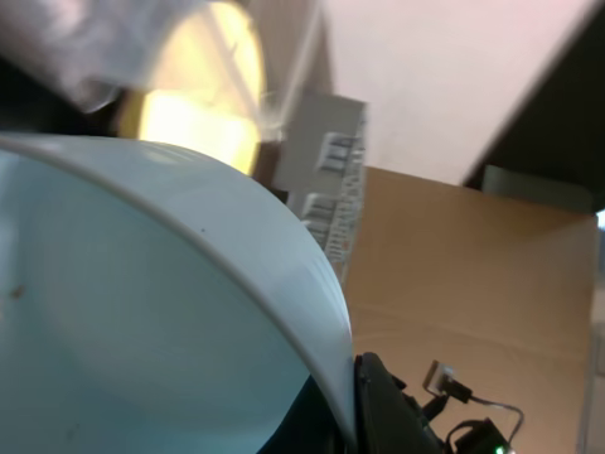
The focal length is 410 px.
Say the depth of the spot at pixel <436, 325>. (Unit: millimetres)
1079 millimetres.

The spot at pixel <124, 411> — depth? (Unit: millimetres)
142 millimetres.

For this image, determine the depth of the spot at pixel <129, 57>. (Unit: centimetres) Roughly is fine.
23 centimetres.

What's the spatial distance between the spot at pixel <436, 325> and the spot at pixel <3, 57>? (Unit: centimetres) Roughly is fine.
108 centimetres.

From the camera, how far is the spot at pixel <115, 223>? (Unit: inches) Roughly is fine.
5 inches.

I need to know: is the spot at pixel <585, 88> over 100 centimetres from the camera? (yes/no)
No.

